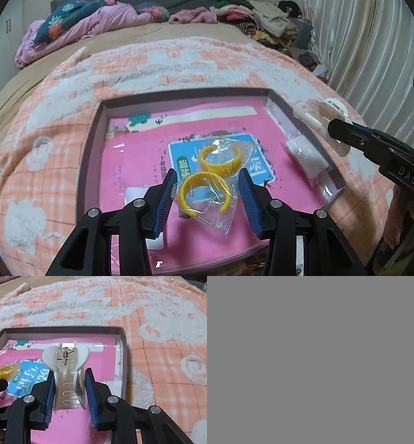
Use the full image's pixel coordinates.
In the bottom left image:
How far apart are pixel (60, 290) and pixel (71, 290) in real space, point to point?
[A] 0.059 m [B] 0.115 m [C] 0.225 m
[A]
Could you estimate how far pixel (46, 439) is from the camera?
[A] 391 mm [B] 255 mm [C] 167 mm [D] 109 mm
[C]
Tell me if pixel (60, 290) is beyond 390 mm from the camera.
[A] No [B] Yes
[B]
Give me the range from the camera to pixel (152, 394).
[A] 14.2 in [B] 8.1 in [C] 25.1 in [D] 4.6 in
[B]
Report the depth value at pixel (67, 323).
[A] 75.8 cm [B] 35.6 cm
[B]
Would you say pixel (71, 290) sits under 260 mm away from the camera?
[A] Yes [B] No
[B]
